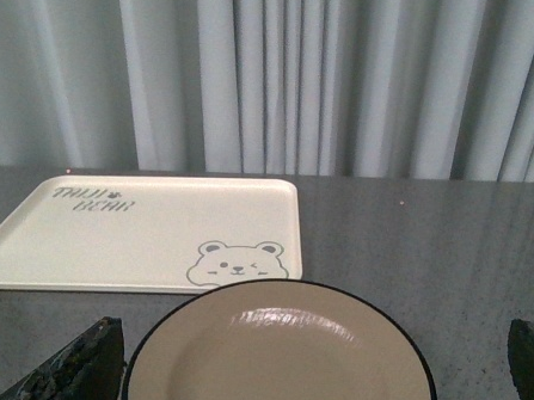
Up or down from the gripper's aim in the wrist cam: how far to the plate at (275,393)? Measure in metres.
down 0.228
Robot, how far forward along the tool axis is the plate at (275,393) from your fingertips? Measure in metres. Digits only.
0.179
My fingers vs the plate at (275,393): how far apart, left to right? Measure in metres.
left 0.002
